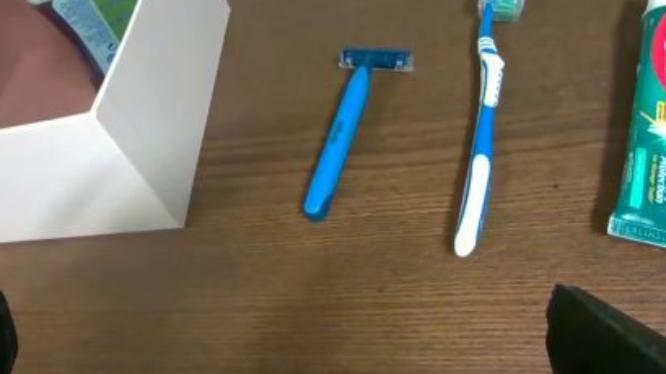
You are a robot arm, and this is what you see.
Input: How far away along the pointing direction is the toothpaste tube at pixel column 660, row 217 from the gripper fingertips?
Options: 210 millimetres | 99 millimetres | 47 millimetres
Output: 99 millimetres
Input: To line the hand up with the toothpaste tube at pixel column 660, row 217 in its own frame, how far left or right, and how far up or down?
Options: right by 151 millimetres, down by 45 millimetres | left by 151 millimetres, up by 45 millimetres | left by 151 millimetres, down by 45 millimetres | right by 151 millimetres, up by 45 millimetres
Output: right by 151 millimetres, down by 45 millimetres
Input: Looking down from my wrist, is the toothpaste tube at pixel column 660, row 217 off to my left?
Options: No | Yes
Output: No
